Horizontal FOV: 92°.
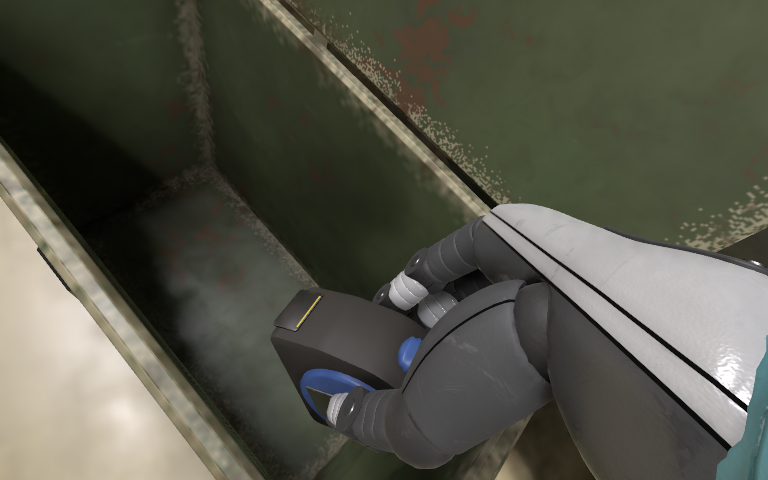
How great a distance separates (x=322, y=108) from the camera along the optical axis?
0.284 metres

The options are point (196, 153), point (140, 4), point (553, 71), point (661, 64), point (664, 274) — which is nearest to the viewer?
point (664, 274)

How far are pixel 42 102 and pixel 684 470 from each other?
44.1cm

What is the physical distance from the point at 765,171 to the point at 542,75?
4.00 inches

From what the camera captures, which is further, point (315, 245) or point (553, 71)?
point (315, 245)

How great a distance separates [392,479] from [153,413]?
305 mm

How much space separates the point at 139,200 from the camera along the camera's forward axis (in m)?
0.479

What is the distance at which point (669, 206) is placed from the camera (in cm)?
18.0

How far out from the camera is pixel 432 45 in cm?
21.5

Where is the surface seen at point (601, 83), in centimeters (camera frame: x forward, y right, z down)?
(17.4, 10.3, -7.4)

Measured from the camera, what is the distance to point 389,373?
0.138m

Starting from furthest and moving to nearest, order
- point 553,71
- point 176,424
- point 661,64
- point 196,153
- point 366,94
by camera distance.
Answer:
point 196,153 > point 366,94 > point 553,71 > point 661,64 > point 176,424

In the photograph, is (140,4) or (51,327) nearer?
(140,4)

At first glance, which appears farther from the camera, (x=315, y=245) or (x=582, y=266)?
(x=315, y=245)

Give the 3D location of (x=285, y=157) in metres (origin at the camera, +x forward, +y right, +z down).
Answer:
(0.367, -0.098, -0.082)

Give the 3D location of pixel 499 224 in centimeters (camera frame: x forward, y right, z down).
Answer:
(11.6, 3.6, -0.5)

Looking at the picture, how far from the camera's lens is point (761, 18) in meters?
0.136

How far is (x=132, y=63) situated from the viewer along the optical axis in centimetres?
33.8

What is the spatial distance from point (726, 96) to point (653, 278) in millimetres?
145

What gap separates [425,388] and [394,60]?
20.8 centimetres

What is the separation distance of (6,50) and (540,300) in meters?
0.388

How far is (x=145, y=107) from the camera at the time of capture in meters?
0.382

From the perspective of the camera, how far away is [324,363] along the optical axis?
0.479 ft
